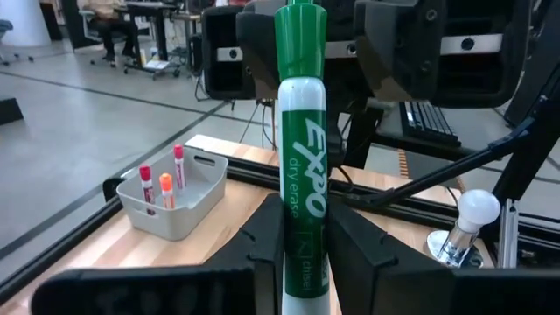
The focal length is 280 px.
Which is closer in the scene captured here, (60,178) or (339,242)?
(339,242)

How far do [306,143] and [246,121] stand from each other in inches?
121.68

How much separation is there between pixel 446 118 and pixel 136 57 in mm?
4675

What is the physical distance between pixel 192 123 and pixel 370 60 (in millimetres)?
3014

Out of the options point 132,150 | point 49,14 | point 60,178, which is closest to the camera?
point 60,178

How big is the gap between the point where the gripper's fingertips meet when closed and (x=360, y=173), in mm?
665

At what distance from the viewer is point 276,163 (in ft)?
2.510

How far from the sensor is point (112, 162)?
222.3cm

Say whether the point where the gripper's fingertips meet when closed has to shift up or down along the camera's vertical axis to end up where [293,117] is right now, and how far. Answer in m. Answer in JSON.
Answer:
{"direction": "up", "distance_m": 0.033}

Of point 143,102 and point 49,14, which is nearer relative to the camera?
point 143,102

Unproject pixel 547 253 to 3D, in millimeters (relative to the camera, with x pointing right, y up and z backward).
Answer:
(519, -183, -551)

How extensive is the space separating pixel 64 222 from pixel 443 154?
6.469 ft

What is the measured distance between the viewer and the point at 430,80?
14.4cm

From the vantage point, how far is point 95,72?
414.9cm

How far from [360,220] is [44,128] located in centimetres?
335.5

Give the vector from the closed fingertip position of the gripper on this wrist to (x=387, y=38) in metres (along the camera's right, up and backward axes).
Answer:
(0.032, 0.068, -0.004)

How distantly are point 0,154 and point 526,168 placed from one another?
3098mm

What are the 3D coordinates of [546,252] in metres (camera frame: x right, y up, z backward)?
(0.518, -0.181, -0.551)

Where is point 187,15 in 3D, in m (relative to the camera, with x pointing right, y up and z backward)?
(-1.360, 2.078, -4.037)

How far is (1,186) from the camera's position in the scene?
1.860 metres

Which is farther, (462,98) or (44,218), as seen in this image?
(44,218)

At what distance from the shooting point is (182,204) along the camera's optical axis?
1.947ft

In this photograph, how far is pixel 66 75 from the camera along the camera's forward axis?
390.3cm

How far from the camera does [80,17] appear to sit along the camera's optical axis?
4482mm

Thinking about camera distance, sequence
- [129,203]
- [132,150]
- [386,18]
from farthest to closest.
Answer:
[132,150] → [129,203] → [386,18]

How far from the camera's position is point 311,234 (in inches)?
3.77

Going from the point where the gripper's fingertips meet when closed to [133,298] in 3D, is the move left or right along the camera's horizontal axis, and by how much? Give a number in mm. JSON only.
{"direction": "left", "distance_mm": 30}
